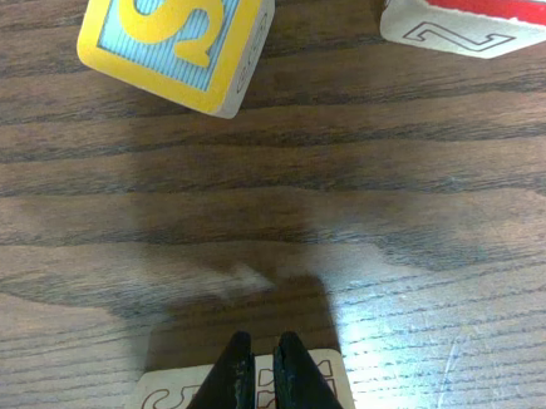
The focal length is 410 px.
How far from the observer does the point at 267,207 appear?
11.1cm

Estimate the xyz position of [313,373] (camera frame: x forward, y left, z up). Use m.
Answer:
(0.074, -0.007, -0.031)

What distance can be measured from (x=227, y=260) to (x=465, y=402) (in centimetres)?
8.2

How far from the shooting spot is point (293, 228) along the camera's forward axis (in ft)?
0.367

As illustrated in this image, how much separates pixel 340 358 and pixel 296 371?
0.047m

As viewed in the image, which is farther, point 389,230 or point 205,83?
point 389,230

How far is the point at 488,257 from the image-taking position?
113 mm

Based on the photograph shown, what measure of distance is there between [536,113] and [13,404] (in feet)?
0.566

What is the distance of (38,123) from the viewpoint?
0.108 meters

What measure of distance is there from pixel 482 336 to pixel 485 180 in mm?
45

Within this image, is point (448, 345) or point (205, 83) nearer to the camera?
point (205, 83)

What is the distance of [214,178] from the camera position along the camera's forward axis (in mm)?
110

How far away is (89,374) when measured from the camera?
4.75 inches

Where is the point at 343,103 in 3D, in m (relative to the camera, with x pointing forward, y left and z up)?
(0.106, -0.018, 0.026)

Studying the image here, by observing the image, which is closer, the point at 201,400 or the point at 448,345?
the point at 201,400

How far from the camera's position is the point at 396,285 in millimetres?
114

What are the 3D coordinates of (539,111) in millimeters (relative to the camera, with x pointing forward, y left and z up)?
(106, -68, 24)

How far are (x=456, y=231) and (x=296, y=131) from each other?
2.01 inches

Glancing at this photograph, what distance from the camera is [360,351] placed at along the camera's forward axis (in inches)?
4.65

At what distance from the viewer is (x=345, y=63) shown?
0.342 feet

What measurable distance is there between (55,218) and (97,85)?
0.039 m
